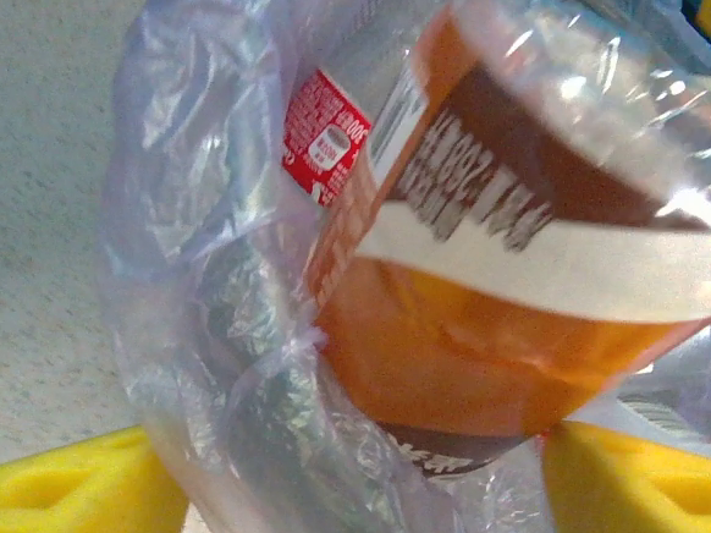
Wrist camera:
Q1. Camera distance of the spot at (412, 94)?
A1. 7.2 cm from the camera.

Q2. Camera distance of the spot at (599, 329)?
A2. 6.3 cm from the camera.

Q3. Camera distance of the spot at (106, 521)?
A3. 6.4 cm from the camera.

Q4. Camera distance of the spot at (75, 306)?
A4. 31.6 cm from the camera.

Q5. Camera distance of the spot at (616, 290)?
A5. 6.1 cm from the camera.

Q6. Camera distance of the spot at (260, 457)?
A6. 6.8 cm from the camera.

